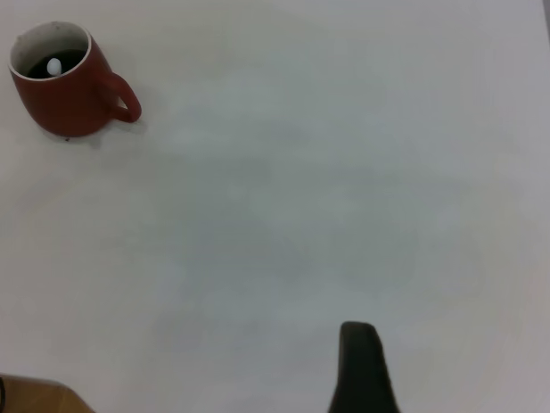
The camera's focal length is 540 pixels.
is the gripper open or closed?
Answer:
i can't tell for sure, since only one dark finger-like part is clearly in view.
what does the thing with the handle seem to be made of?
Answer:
probably glazed ceramic
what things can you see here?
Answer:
a reddish mug, a brown object, a dark gripper finger, a pale surface
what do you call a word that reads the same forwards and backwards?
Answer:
a palindrome
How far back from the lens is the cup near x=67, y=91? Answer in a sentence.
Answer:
The cup near x=67, y=91 sits about 52.0 cm away.
